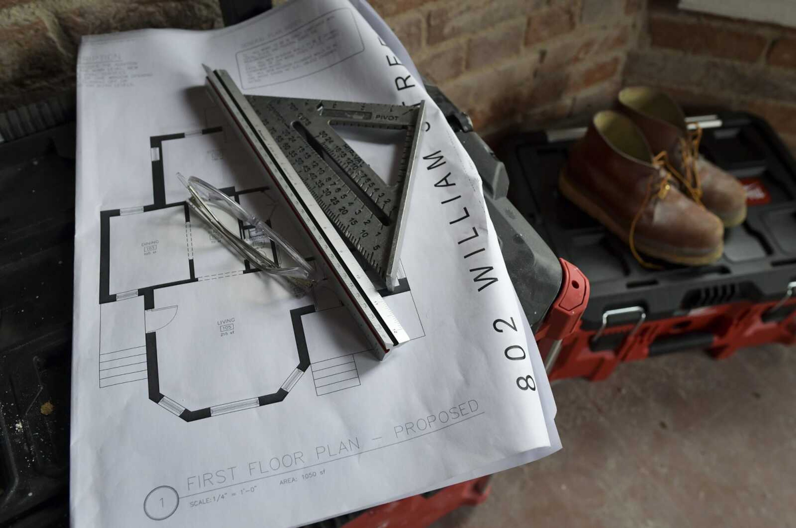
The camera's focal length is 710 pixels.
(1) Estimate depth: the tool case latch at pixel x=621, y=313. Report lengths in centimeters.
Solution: 92.2 centimeters
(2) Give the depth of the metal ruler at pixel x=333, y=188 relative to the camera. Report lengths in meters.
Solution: 0.626 meters
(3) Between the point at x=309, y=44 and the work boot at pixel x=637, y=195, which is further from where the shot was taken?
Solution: The work boot at pixel x=637, y=195
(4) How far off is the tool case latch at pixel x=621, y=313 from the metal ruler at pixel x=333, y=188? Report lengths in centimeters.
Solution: 47.5 centimeters
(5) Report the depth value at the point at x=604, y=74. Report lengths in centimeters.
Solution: 118.2 centimeters
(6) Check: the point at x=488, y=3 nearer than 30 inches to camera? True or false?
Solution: False
